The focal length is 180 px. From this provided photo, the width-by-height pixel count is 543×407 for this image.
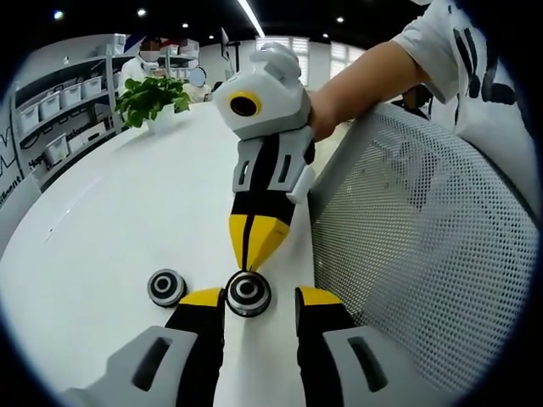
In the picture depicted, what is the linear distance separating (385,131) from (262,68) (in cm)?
16.8

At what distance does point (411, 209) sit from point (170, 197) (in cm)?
35.1

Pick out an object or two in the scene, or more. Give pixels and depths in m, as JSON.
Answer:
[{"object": "silver metal wheel", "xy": [249, 292], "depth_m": 0.150}]

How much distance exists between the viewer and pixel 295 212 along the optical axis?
26.4 centimetres

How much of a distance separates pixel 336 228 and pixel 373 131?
0.15 m

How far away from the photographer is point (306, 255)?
20.5cm

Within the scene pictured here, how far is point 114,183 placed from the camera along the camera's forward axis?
0.34 m

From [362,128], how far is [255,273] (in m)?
0.24

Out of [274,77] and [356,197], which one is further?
[356,197]

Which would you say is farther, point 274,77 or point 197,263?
point 197,263

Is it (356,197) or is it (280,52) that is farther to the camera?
(356,197)

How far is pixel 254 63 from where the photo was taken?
0.12 meters

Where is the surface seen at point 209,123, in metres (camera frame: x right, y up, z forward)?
(-0.254, 0.367, 0.703)

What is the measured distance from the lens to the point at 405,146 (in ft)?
0.49

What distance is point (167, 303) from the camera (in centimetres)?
13.5

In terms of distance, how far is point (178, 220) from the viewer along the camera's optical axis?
246mm

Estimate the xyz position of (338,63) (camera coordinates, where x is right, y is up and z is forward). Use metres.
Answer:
(2.007, 4.058, 3.570)

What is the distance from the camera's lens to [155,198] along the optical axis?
0.938 ft
